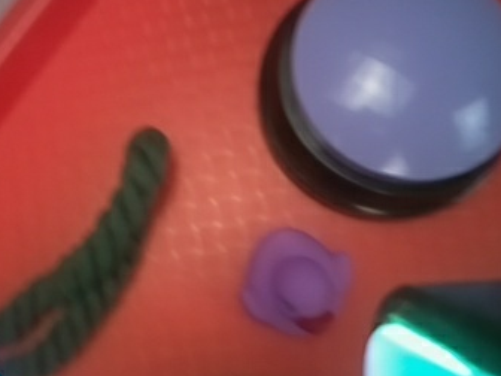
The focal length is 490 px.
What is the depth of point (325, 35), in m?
0.146
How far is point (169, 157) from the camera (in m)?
0.177
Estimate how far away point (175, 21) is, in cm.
18.3
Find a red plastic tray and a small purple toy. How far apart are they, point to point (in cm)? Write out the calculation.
Red plastic tray: at (145, 26), depth ≈ 18.3 cm
Small purple toy: at (297, 282), depth ≈ 14.8 cm
Offset across the image ≈ 10.2 cm
Depth offset = 18.3 − 14.8 = 3.5 cm
Distance = √(offset across the image² + depth offset²) = √(10.2² + 3.5²) = 10.8 cm
